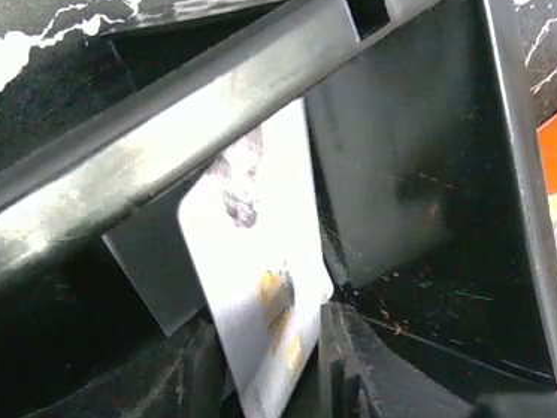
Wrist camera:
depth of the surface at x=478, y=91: 10.7 cm.
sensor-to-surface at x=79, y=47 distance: 13.6 cm.
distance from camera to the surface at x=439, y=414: 7.3 cm.
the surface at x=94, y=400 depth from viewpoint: 8.3 cm.
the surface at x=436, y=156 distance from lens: 12.4 cm.
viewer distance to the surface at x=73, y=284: 13.7 cm.
